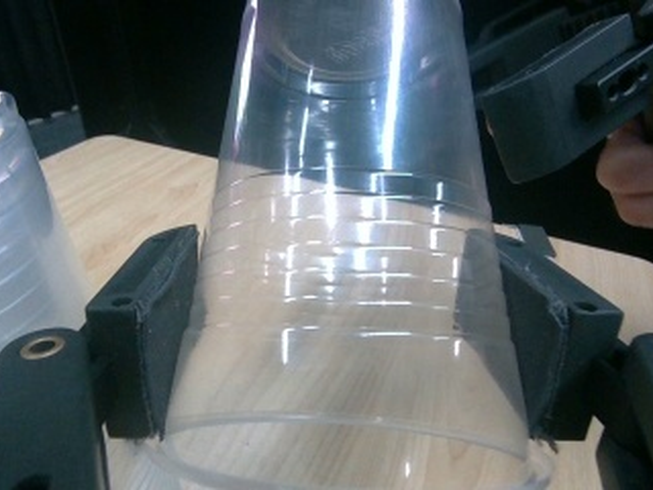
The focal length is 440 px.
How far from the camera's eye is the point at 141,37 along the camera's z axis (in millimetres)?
1216

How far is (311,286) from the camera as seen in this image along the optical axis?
0.070 meters

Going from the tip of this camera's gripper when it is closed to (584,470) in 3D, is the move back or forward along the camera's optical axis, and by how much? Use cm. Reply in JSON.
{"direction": "forward", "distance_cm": 11.0}

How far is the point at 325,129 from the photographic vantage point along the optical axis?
0.257 ft

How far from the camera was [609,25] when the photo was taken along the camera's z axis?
107 millimetres

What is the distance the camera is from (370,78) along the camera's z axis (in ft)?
0.257

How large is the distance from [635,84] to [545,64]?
23 mm

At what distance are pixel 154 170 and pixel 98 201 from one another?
0.077 metres

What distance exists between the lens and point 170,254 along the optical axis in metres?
0.085

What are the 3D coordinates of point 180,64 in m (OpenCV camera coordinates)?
(-0.421, -0.522, 1.239)

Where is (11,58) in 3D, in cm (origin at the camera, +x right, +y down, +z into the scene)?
(-146.2, -86.9, 191.4)

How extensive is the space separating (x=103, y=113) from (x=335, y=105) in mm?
1522

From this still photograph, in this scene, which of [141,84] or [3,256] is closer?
[3,256]

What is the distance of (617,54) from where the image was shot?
0.110 meters

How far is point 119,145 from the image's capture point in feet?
1.669

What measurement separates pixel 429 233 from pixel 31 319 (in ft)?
0.234

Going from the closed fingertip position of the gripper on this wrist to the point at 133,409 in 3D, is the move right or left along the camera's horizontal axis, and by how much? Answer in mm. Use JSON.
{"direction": "left", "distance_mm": 32}

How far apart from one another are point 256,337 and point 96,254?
31.6cm

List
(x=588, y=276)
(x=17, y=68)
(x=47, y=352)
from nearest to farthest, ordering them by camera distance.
1. (x=47, y=352)
2. (x=588, y=276)
3. (x=17, y=68)

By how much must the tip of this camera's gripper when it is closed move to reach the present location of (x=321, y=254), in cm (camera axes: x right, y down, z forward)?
(-0.2, -0.5, -4.2)

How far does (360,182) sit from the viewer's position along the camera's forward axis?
0.075 m

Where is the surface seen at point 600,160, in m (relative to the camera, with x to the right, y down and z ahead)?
(0.109, -0.034, 0.186)

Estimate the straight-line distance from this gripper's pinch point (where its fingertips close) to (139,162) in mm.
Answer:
428

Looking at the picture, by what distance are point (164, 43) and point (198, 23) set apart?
13.1 cm

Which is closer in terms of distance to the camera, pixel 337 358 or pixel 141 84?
pixel 337 358

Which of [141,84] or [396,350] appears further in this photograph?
[141,84]

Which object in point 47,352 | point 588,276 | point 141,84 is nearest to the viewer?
point 47,352
